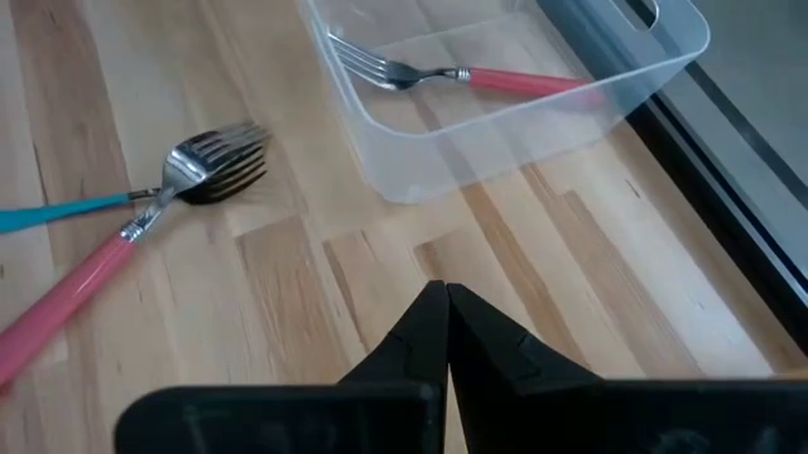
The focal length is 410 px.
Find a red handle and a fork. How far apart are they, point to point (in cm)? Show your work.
Red handle: pixel (27, 336), depth ≈ 19.3 cm
Fork: pixel (215, 149), depth ≈ 23.0 cm
Offset in the image plane ≈ 11.9 cm
Depth offset = 23.0 - 19.3 = 3.7 cm
Distance = sqrt(offset in the image plane^2 + depth offset^2) = sqrt(11.9^2 + 3.7^2) = 12.5 cm
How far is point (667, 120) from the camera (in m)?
0.276
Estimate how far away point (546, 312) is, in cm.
23.3
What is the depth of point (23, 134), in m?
0.240
